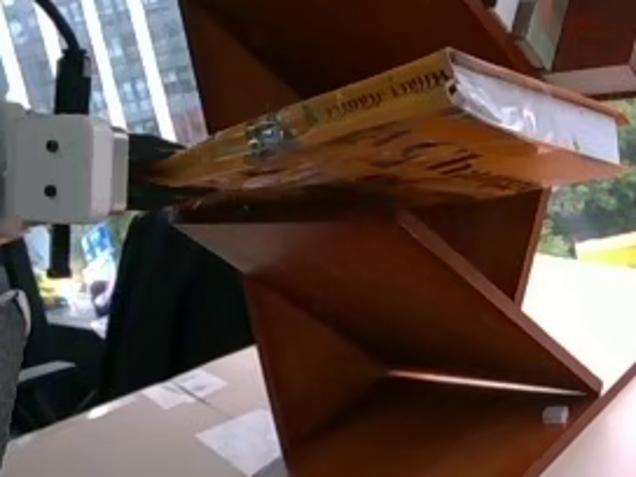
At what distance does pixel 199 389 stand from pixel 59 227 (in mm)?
387

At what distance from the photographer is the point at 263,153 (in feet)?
1.185

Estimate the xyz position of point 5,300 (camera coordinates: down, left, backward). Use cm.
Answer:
(0.7, 3.3, -9.6)

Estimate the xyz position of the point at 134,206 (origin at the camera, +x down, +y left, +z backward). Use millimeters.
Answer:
(-15, 85, -423)

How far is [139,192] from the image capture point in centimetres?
42.1

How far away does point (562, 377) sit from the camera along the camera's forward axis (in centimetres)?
55.8

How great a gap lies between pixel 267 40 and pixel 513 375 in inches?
10.16

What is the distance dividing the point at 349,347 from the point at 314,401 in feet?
0.162

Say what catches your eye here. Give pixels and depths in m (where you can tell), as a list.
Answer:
- bookshelf (403, 412)
- book (403, 129): 0.327 m

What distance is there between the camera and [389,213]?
0.441 m

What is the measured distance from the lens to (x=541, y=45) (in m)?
0.446

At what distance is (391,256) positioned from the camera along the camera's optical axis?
1.553 feet

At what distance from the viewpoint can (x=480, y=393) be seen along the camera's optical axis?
1.963 feet

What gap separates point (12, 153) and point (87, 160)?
3.3 cm

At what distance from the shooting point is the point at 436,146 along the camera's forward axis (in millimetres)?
355
